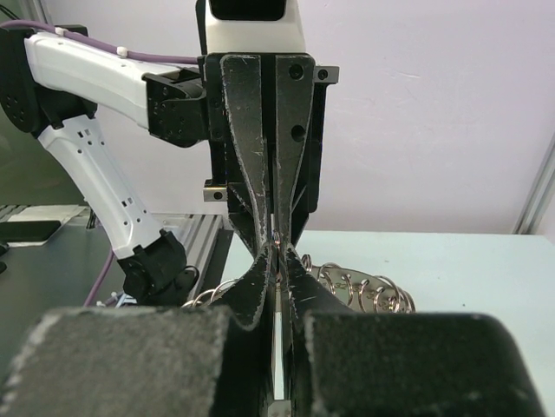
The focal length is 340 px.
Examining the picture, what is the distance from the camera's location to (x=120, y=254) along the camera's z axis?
1.548ft

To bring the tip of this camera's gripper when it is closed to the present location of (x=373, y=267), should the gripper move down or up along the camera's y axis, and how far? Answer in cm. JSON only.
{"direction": "down", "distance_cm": 9.5}

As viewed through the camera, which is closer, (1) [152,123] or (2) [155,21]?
(1) [152,123]

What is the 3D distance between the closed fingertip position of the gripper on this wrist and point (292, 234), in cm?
5.7

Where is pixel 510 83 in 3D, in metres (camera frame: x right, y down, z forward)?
(0.444, -0.246, 0.650)

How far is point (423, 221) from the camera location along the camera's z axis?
0.82 metres

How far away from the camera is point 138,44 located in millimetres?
661

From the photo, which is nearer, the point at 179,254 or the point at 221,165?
the point at 221,165

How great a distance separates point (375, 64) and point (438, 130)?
0.639ft

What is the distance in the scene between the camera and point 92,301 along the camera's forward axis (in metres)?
0.60

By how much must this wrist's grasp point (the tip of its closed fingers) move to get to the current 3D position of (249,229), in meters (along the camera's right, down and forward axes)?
(-0.018, -0.006, 0.052)

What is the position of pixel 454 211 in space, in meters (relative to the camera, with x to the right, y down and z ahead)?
(0.410, 0.002, 0.798)

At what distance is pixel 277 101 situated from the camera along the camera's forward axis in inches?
7.22

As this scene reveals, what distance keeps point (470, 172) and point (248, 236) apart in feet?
2.33

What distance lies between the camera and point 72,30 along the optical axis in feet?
1.24

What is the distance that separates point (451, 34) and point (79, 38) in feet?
1.97

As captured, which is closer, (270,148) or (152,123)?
(270,148)

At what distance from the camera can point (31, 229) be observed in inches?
31.04

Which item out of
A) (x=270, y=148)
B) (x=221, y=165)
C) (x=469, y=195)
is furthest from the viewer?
(x=469, y=195)

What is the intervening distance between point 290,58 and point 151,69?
202 millimetres

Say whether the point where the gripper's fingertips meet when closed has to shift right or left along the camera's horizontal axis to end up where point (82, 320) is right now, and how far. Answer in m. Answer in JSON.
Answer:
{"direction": "left", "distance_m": 0.019}

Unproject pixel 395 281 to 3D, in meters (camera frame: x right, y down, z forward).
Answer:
(0.216, 0.132, 0.638)

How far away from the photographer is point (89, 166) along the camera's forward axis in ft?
1.44

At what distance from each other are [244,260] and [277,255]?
58.1cm

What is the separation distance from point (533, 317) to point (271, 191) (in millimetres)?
598

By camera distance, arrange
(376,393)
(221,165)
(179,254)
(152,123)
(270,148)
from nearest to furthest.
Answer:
(376,393), (270,148), (221,165), (152,123), (179,254)

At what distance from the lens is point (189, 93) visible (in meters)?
0.30
